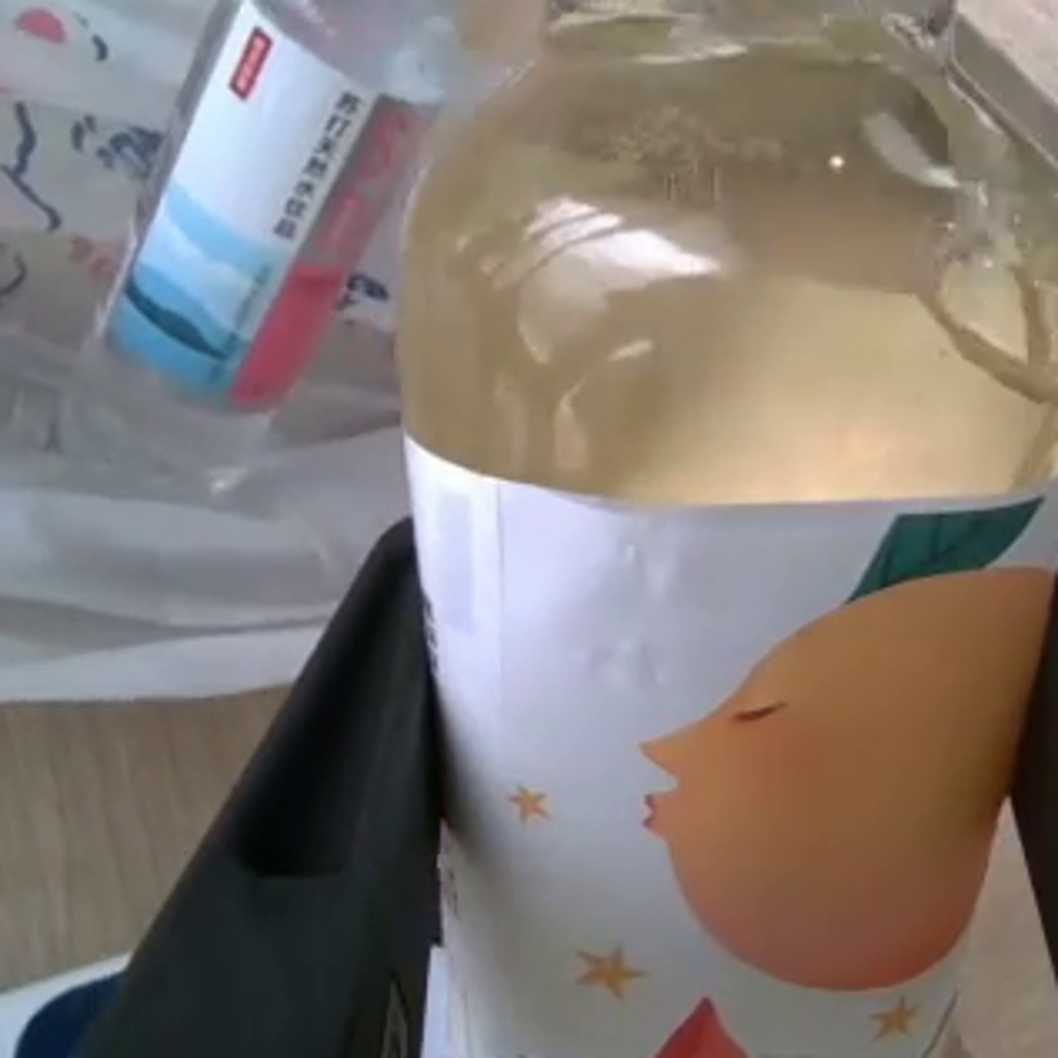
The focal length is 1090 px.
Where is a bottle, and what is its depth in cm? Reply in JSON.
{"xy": [752, 278], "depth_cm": 7.7}
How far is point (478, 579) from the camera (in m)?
0.088
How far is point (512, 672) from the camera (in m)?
0.090
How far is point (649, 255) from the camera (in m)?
0.078
